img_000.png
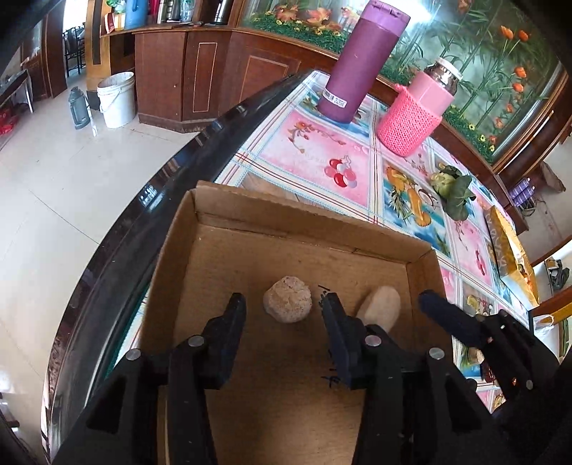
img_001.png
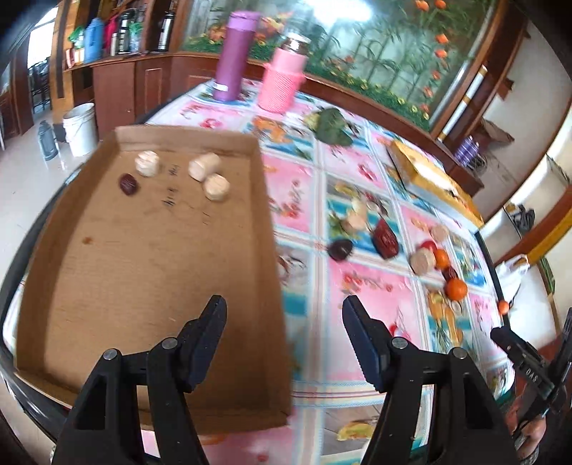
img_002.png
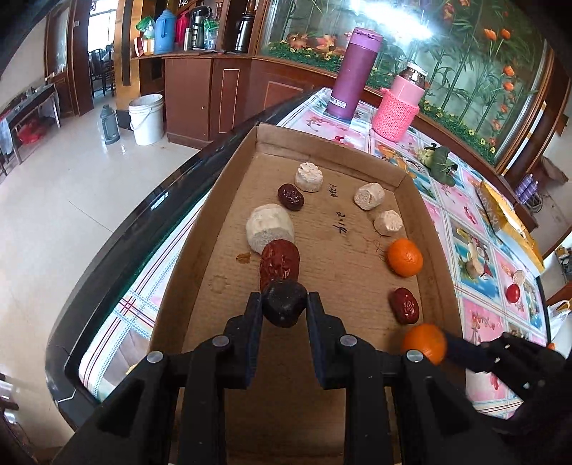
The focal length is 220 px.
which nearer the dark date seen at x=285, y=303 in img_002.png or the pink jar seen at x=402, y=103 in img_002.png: dark date
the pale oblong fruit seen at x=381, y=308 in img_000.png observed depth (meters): 0.135
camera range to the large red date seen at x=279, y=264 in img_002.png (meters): 0.139
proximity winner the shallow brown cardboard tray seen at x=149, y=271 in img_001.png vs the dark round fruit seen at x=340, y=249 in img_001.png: shallow brown cardboard tray
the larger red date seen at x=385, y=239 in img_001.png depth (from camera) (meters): 0.248
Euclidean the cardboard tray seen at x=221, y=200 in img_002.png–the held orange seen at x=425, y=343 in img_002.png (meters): 0.182
